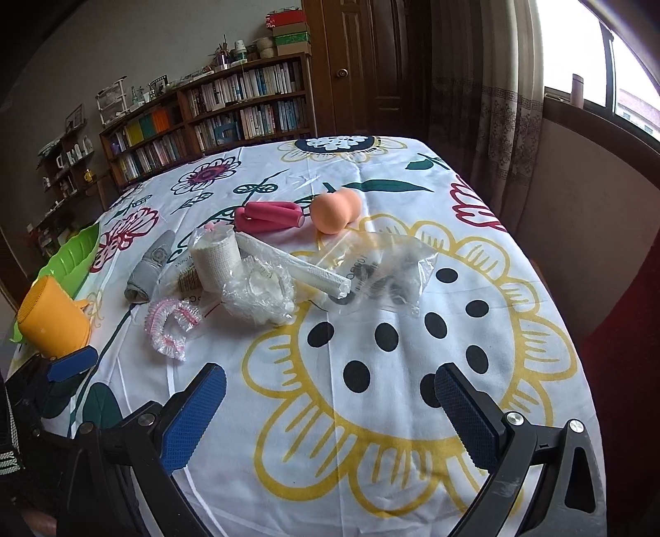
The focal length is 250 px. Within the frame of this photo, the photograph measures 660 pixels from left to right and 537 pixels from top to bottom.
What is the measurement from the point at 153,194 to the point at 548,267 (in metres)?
1.433

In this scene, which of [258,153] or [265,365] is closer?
[265,365]

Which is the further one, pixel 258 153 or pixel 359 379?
pixel 258 153

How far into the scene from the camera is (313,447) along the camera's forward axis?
0.119 meters

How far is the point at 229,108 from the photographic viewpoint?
1.174 meters

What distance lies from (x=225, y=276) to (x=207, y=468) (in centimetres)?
13.4

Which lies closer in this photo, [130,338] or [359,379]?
[359,379]

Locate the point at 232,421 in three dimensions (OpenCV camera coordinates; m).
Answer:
(-0.059, 0.078, 0.130)

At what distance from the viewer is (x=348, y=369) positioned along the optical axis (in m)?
0.149

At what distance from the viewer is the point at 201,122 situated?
1239 millimetres

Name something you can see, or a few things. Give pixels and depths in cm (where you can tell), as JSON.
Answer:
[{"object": "orange sponge", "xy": [335, 209], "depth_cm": 21.6}, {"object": "table", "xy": [536, 372], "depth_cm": 12.6}, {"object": "pink foam grip", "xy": [268, 215], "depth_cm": 23.2}, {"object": "green tray", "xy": [74, 256]}, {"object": "clear bag", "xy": [388, 271]}]

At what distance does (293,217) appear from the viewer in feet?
0.726

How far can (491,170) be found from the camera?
3.270 feet

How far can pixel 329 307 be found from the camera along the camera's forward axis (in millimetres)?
181

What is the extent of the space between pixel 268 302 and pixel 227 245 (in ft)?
0.178

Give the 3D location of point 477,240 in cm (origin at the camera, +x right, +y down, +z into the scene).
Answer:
(14.3, -4.9, 21.8)

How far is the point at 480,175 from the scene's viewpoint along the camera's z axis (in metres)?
1.114

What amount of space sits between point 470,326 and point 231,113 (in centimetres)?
173.4
